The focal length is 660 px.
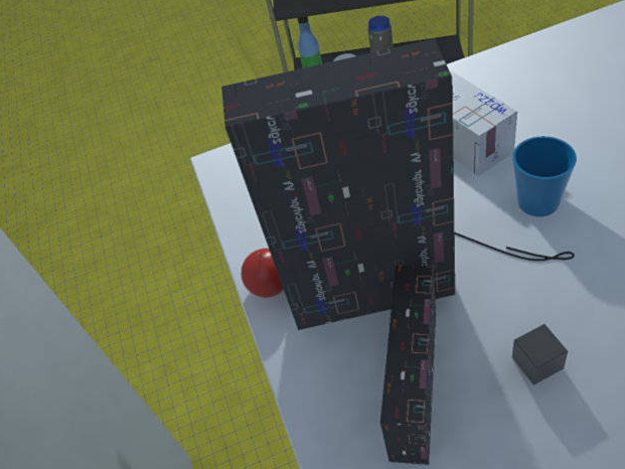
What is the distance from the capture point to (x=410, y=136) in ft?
1.85

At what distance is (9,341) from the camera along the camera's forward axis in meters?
0.85

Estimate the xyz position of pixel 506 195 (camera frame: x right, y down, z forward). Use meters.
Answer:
(0.250, -0.050, 0.837)

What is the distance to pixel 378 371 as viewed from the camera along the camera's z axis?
2.328ft

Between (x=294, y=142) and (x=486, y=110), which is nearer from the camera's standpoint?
(x=294, y=142)

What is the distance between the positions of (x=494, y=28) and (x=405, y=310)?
219.7 cm

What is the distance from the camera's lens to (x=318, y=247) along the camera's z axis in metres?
0.66

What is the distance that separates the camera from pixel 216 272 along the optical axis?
2.01m

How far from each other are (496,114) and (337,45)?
1929 millimetres

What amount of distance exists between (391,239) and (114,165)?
1937 mm

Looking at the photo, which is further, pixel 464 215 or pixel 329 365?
pixel 464 215

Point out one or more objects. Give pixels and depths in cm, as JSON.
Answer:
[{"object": "cup", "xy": [542, 163], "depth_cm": 80.8}, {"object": "box", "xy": [350, 176], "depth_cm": 59.0}]

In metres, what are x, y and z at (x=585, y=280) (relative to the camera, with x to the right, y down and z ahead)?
(0.311, 0.052, 0.737)

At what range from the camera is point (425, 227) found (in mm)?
657

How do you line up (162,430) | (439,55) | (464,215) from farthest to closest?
(162,430) → (464,215) → (439,55)

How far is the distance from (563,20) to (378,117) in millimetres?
2294

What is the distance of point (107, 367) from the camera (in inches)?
48.69

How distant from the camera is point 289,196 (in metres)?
0.60
